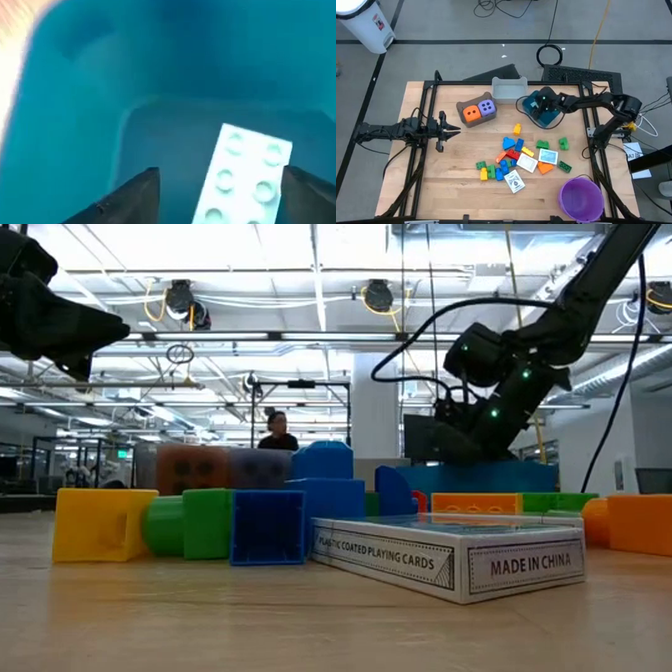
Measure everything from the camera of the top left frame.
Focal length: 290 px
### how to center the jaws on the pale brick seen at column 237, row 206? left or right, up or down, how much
Right by 0.3 in / down by 0.6 in

